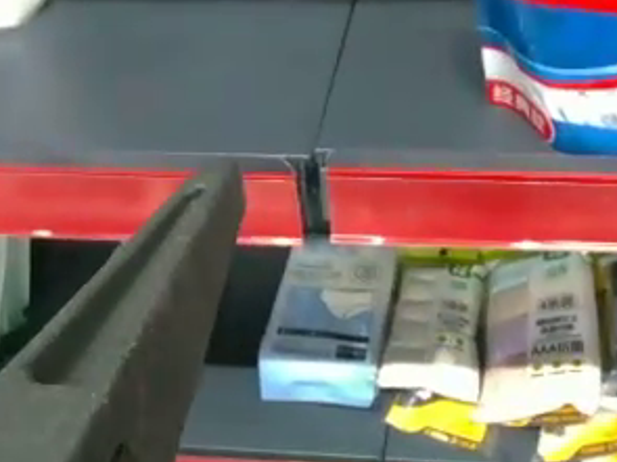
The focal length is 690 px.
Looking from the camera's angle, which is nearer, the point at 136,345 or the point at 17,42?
the point at 136,345

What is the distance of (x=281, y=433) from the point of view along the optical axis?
67.7 cm

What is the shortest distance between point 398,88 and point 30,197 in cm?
19.4

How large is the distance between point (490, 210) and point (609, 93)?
0.248 feet

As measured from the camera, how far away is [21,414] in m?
0.084

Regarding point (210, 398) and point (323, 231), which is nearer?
point (323, 231)

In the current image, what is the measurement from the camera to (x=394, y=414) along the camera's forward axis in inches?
25.86

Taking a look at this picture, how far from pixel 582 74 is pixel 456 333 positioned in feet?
1.378

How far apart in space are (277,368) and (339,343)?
62 mm

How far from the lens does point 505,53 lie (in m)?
0.305

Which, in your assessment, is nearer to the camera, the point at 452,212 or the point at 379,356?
the point at 452,212

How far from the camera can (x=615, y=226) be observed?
30.5 cm

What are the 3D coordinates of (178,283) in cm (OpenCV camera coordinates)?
(-1.8, 0.8, 10.7)

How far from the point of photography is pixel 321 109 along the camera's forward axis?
1.184ft

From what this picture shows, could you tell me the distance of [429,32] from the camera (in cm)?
39.0

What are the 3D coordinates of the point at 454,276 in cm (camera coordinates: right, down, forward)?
(15.0, 4.8, 70.5)

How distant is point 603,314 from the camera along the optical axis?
0.601 meters

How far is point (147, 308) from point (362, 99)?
10.83 inches

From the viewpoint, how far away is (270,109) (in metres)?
0.368

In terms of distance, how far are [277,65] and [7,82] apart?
0.148m

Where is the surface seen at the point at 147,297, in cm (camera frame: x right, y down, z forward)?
(-2.1, 0.9, 10.1)

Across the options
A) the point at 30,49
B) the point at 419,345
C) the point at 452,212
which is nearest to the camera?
the point at 452,212

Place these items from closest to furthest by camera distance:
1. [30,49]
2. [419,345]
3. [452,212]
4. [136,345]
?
[136,345]
[452,212]
[30,49]
[419,345]
